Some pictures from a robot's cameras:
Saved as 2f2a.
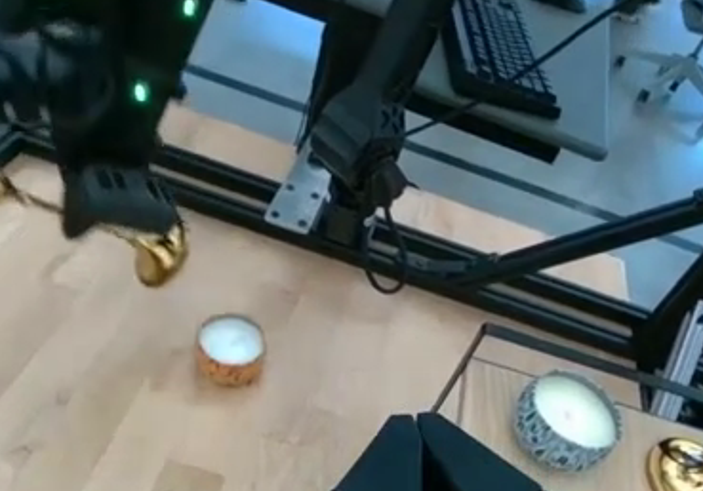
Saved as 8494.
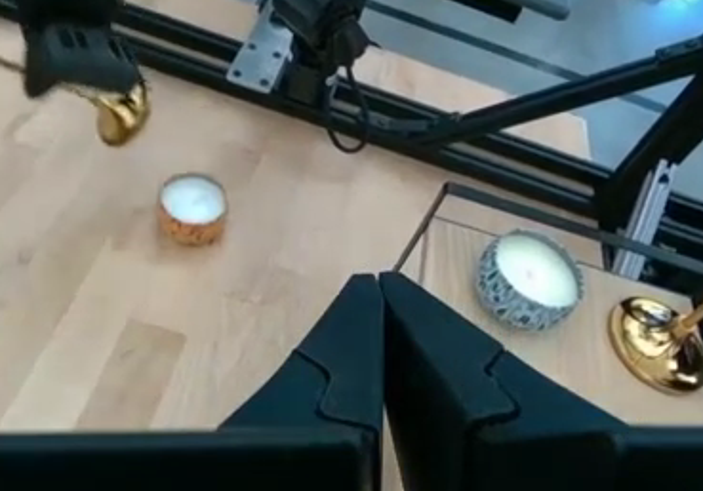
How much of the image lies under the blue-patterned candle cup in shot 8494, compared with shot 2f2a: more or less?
More.
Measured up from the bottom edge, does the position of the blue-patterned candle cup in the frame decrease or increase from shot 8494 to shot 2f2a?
Decrease.
